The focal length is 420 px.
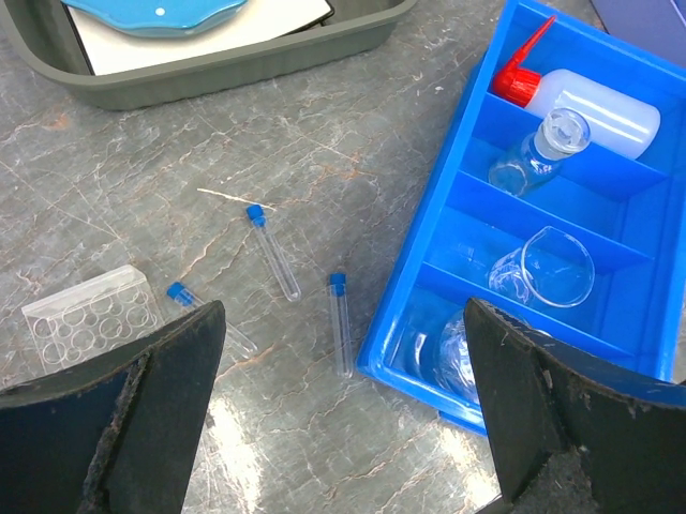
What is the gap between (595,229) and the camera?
39.9 centimetres

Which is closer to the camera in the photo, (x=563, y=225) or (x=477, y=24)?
(x=563, y=225)

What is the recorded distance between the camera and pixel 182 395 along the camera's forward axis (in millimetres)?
112

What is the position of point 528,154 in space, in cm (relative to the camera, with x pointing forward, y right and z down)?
(34.1, 14.7, -8.5)

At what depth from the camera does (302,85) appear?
0.403m

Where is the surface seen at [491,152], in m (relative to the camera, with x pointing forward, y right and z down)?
(0.406, 0.138, -0.103)

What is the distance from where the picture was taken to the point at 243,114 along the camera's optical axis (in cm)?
38.6

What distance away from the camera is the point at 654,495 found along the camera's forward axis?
0.062 meters

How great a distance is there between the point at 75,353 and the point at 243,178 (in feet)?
0.622

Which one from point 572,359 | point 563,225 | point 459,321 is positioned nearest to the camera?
point 572,359

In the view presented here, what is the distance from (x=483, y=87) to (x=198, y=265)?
26.8cm

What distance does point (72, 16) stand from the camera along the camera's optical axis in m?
0.349

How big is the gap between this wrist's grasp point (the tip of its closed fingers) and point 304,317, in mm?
200

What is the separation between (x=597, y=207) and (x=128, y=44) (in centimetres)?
45.1

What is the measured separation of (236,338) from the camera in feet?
1.089

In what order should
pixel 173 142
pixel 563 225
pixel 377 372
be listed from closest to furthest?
1. pixel 377 372
2. pixel 563 225
3. pixel 173 142

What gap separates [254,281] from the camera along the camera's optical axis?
34.7 cm

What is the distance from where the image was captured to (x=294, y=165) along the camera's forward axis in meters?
0.379

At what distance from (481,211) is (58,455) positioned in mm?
350

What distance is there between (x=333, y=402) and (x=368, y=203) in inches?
6.77

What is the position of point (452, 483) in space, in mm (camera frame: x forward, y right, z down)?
(326, 81, 176)

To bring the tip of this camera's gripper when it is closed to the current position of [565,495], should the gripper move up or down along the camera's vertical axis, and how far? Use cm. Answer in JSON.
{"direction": "down", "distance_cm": 2.8}

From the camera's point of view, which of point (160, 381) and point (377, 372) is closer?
point (160, 381)

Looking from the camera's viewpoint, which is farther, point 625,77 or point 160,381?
point 625,77

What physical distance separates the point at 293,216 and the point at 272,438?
0.590ft

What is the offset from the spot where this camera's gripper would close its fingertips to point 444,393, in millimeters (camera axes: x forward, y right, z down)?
(110, 61, 65)

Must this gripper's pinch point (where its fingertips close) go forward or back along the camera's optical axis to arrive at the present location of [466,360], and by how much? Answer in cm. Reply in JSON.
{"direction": "forward", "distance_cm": 14.8}
